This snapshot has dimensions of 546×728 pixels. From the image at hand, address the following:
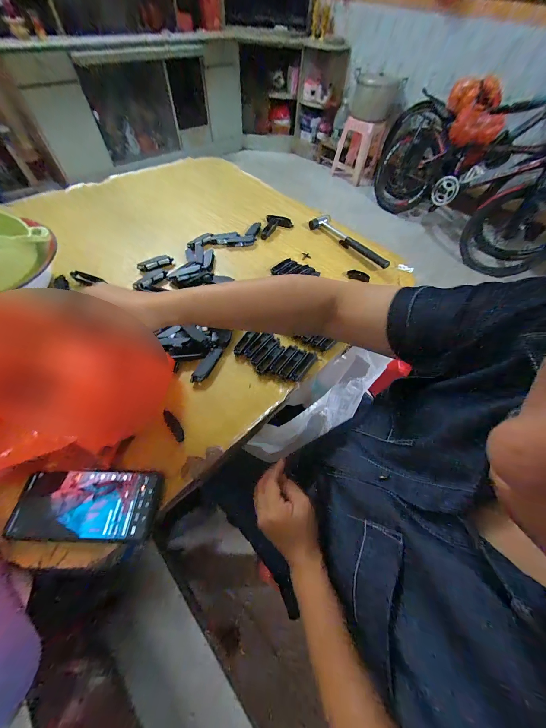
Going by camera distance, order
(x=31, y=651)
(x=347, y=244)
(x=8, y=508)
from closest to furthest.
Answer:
(x=31, y=651) → (x=8, y=508) → (x=347, y=244)

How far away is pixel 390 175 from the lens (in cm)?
216.2

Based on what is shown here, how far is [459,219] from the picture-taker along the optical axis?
7.068 ft

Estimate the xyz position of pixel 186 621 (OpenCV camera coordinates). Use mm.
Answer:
(-166, 495, 483)

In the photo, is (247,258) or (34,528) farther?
(247,258)

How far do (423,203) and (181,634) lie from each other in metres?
3.012

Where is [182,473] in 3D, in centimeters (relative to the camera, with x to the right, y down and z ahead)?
(-12.3, 14.9, 34.1)

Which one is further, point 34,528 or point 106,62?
point 106,62

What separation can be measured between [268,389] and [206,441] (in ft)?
0.415

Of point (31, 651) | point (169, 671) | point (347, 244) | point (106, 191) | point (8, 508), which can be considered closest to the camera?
point (31, 651)

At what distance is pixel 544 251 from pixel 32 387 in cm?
302.9

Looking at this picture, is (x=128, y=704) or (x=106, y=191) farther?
(x=106, y=191)

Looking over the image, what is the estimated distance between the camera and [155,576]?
0.484 m

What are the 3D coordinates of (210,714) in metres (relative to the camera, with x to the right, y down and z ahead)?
(-0.105, 0.589, 0.422)

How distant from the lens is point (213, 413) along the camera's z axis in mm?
393

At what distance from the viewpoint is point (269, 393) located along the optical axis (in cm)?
41.8

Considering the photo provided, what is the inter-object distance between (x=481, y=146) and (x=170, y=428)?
9.385 feet

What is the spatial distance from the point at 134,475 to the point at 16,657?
17.3 centimetres

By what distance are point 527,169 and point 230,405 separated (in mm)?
2698

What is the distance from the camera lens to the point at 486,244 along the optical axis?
6.394 ft

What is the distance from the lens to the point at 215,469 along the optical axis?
35.1cm

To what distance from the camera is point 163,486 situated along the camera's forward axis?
327 mm

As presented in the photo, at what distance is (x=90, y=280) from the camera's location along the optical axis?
0.522 m
